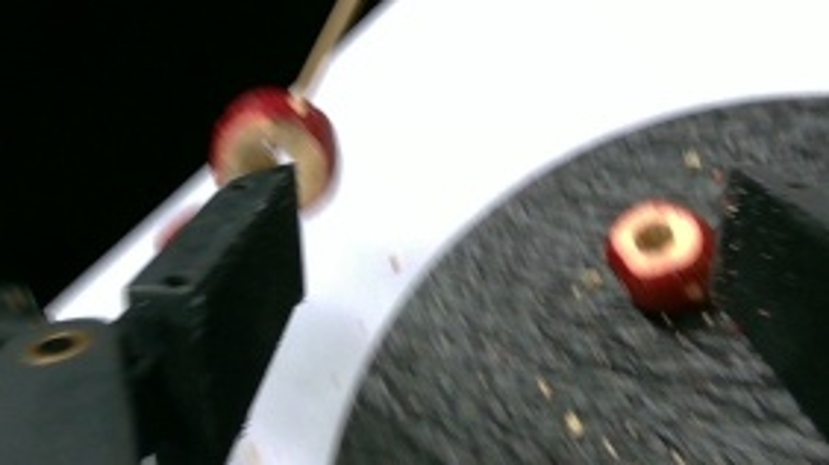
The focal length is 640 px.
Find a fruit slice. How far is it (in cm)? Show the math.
Pixel: (662, 242)
Edge pixels: (659, 201), (659, 310)
Span in pixels = 310 - 201 = 109 px
Actual span ≈ 3.0 cm
Distance from the camera = focal length * actual span / span in pixels = 640 * 3.0 / 109 = 17.6 cm
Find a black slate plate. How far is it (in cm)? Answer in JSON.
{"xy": [545, 404], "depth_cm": 18.0}
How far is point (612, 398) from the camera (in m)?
0.172
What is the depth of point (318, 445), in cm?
22.8
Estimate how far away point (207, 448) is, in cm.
7.2
